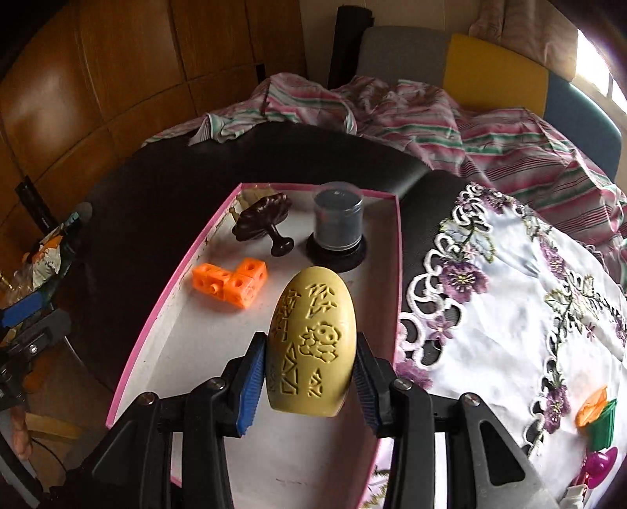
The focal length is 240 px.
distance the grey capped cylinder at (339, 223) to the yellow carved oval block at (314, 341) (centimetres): 11
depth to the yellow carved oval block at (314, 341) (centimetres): 10
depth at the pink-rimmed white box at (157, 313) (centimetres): 18
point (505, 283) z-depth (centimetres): 20
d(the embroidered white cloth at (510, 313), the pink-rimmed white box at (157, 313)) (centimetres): 34
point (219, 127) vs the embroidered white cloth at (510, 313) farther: point (219, 127)
